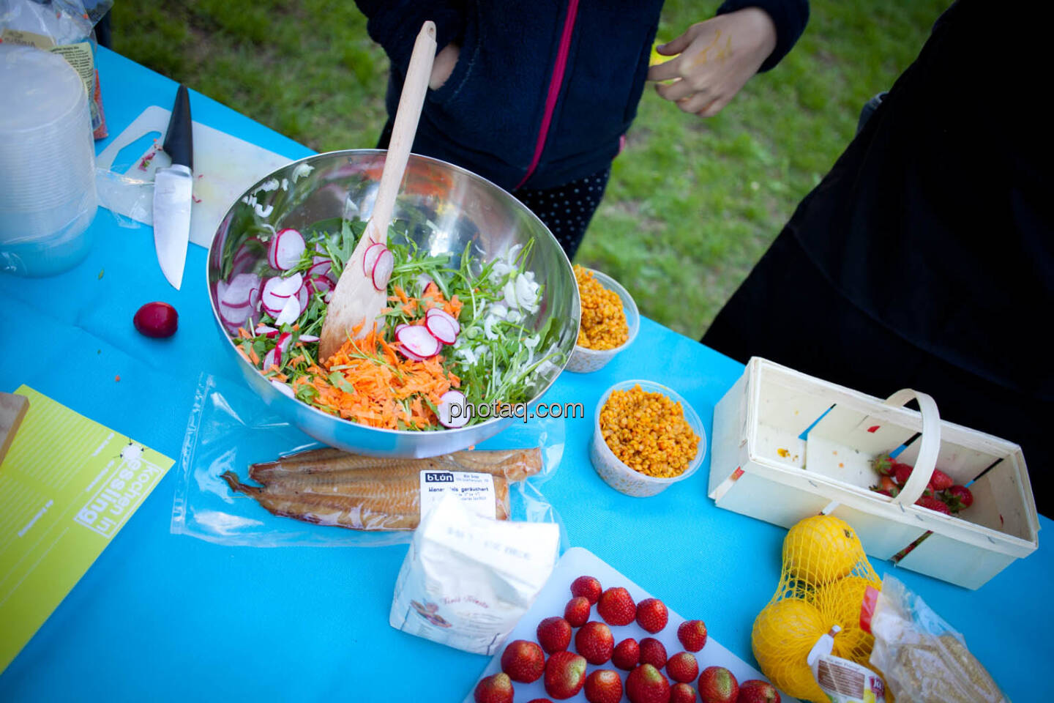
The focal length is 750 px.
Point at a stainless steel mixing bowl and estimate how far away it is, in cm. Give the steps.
Pixel: (435, 229)
Endpoints: (219, 225), (577, 311)
Apparent size = sqrt((577 - 219)^2 + (311 - 225)^2) = 368 px
Physical size ≈ 31.9 cm
Depth = focal length * physical size / apparent size = 750 * 31.9 / 368 = 65.0 cm
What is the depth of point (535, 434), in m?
0.673
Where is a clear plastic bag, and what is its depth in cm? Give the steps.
Pixel: (272, 436)
Endpoints: (177, 474), (547, 477)
Apparent size = sqrt((547 - 177)^2 + (477 - 474)^2) = 370 px
Physical size ≈ 29.3 cm
Depth = focal length * physical size / apparent size = 750 * 29.3 / 370 = 59.4 cm
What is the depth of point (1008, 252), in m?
0.747
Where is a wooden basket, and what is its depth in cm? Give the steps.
Pixel: (833, 471)
Endpoints: (716, 417), (1038, 528)
Apparent size = sqrt((1038 - 716)^2 + (528 - 417)^2) = 341 px
Physical size ≈ 30.6 cm
Depth = focal length * physical size / apparent size = 750 * 30.6 / 341 = 67.3 cm
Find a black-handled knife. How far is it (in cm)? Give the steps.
Pixel: (175, 193)
Endpoints: (169, 282), (181, 86)
Apparent size = sqrt((181 - 169)^2 + (282 - 86)^2) = 196 px
Physical size ≈ 18.0 cm
Depth = focal length * physical size / apparent size = 750 * 18.0 / 196 = 68.9 cm
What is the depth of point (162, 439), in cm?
59.6
